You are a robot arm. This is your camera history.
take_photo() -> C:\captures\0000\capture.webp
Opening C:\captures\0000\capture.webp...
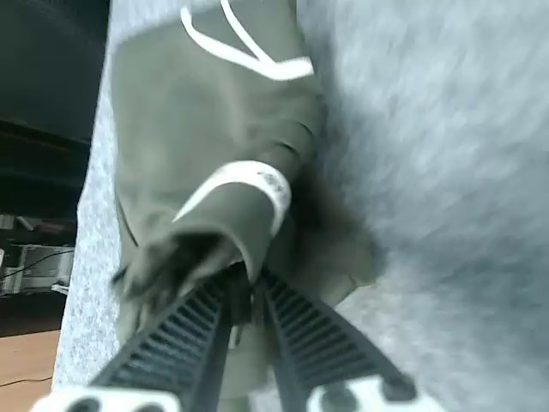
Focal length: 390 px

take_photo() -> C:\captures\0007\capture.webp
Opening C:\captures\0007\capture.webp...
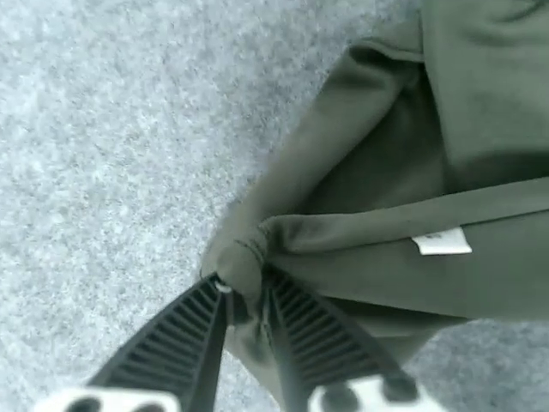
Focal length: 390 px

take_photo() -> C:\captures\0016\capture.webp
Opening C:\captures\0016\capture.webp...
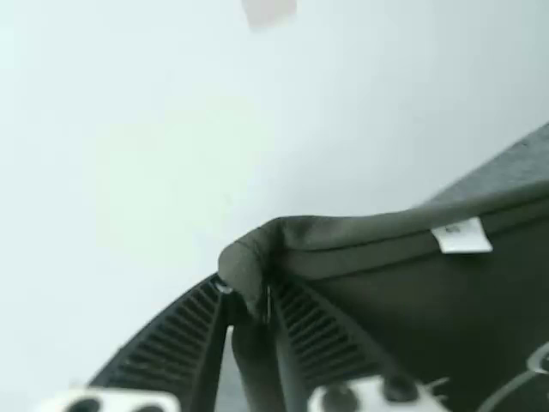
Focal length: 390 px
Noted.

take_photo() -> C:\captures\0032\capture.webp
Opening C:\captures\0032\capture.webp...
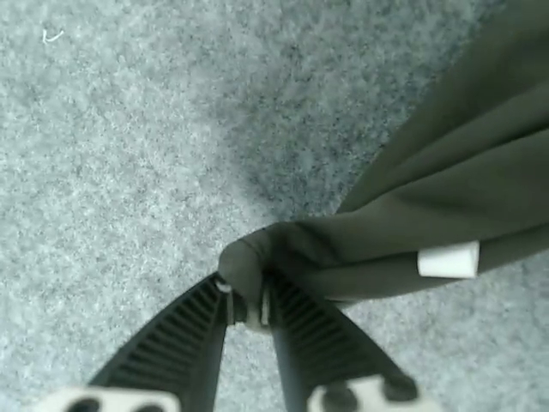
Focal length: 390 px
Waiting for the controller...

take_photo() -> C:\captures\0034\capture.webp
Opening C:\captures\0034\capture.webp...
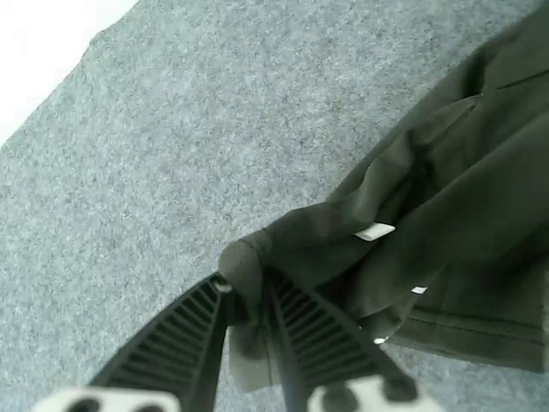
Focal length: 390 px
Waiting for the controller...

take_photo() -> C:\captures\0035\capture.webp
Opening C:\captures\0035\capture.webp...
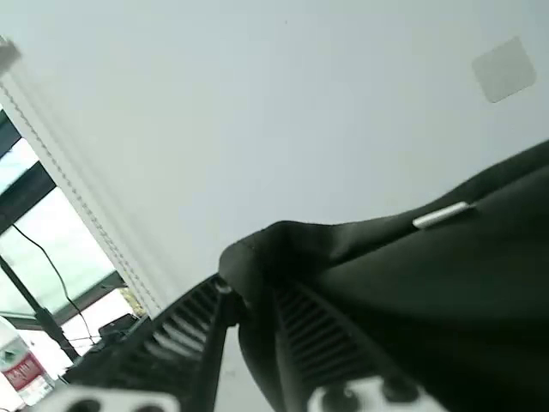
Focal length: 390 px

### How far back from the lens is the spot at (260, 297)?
11.9 centimeters

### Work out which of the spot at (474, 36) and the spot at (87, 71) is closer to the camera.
The spot at (474, 36)

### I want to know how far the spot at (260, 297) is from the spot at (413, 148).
48.5 centimeters

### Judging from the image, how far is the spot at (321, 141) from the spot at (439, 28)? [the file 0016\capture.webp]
19.7 centimeters

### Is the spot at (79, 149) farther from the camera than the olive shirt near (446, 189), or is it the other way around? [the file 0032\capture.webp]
The spot at (79, 149)

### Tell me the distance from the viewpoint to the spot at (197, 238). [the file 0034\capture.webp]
27.5 centimeters

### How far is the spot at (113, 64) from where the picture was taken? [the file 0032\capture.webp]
15.2 centimeters

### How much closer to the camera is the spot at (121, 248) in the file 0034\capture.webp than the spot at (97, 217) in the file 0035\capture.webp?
37.4 centimeters

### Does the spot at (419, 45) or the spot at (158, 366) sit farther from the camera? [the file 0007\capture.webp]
The spot at (419, 45)

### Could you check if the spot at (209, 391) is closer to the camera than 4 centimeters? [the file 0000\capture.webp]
No

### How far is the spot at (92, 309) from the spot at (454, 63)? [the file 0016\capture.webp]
56.9 centimeters

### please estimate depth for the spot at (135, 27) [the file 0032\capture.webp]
14.6 centimeters

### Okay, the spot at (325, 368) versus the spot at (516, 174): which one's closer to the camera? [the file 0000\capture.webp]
The spot at (325, 368)

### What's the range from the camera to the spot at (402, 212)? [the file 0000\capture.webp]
15.1 centimeters

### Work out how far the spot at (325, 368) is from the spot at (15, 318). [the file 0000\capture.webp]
161.3 centimeters

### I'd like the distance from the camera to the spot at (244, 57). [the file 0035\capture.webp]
58.4 centimeters

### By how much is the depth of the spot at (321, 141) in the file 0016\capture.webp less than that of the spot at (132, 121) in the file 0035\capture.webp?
12.7 centimeters

